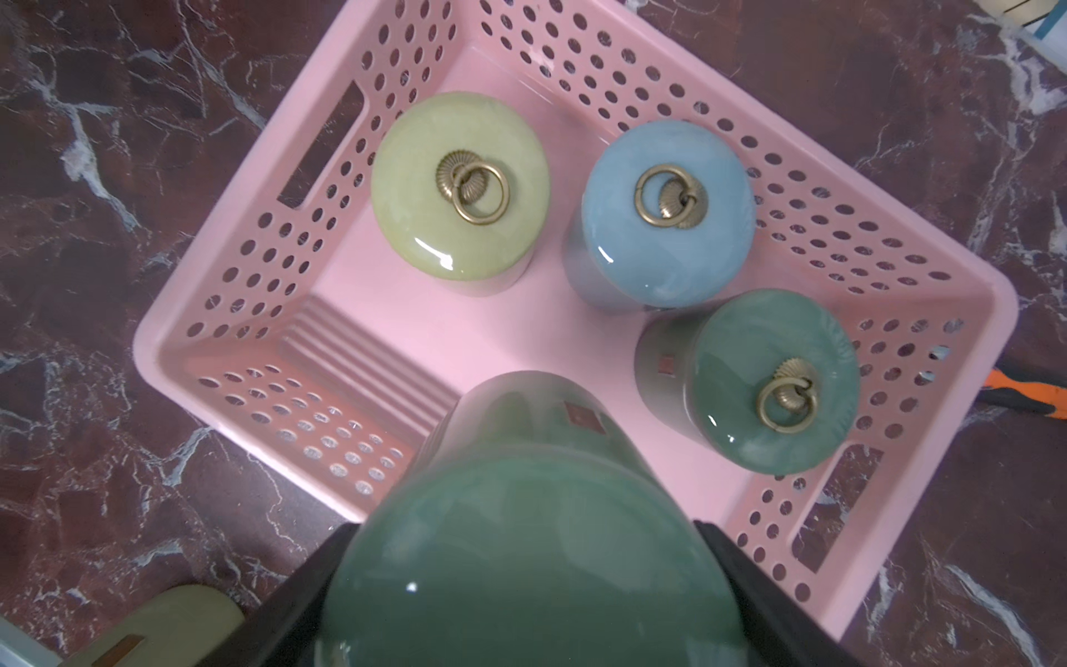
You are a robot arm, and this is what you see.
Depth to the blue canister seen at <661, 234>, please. ~16.1 cm
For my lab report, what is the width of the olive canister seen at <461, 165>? ~7.8 cm
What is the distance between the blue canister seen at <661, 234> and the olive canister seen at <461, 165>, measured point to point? ~8.9 cm
